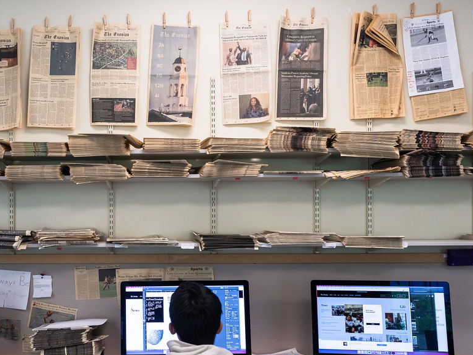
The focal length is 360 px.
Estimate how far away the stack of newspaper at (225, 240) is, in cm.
176.2
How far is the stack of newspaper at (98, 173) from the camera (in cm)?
174.4
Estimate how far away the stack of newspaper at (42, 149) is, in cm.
175.0
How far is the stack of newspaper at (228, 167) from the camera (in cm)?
171.2
